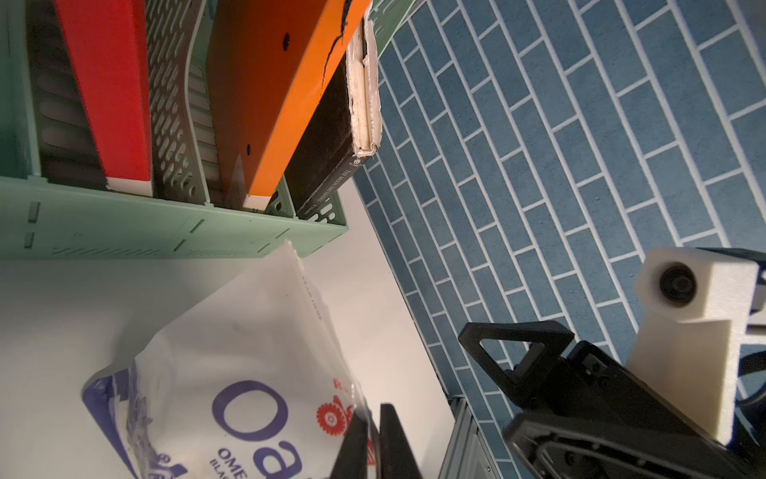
### If you slide a sheet of paper up over the printed photo from its bottom edge, which of the orange folder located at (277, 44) or the worn dark-spined book gets hidden first?
a: the worn dark-spined book
b: the orange folder
a

### Which of the orange folder or the worn dark-spined book sits with a smaller gap to the image's upper border?
a: the worn dark-spined book
b: the orange folder
b

### If you push the orange folder sideways from its right side, as seen from the camera, does it move toward the gripper or away from the gripper?
a: toward the gripper
b: away from the gripper
b

### Should someone who says the orange folder appears left of the gripper in the wrist camera view be corrected?
a: no
b: yes
a

